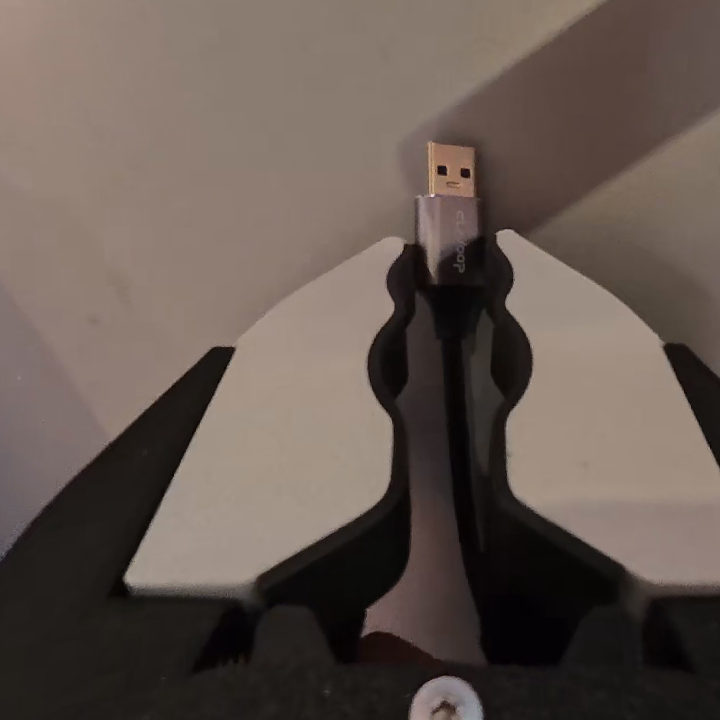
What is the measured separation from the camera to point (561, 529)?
67mm

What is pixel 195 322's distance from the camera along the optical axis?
175 millimetres

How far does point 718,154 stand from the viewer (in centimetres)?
11.9

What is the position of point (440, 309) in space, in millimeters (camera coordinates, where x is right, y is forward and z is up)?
(19, 137, 13)

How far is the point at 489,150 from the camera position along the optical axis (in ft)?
0.46

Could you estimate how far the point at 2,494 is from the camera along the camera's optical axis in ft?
0.67

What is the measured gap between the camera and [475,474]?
147 millimetres

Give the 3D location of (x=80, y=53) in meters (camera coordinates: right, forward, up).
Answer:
(-0.078, 0.183, 0.090)

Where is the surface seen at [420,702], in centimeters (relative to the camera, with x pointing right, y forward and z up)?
(0.6, 5.4, -2.7)

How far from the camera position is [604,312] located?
0.315 ft

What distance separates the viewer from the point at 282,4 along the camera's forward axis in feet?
0.52

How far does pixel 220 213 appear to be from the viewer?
0.555ft
